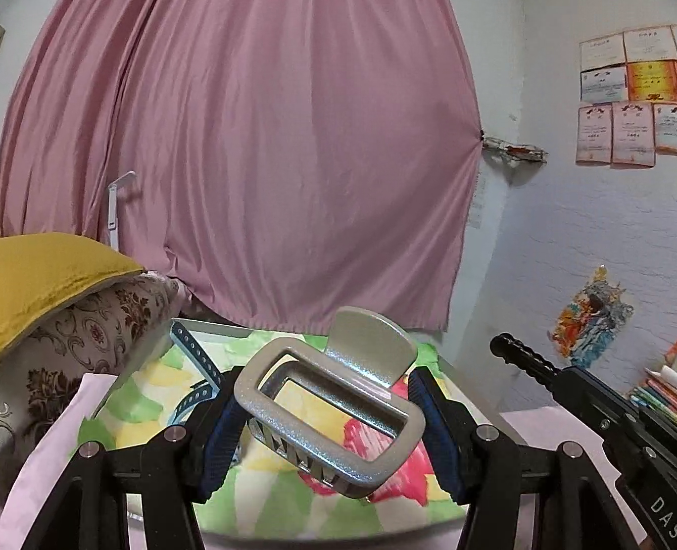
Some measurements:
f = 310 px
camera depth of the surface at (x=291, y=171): 1150 mm
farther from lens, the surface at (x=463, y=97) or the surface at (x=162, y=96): the surface at (x=463, y=97)
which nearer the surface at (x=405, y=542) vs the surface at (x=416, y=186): the surface at (x=405, y=542)
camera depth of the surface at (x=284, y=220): 1206 mm
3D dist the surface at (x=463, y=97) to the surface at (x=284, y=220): 991 mm
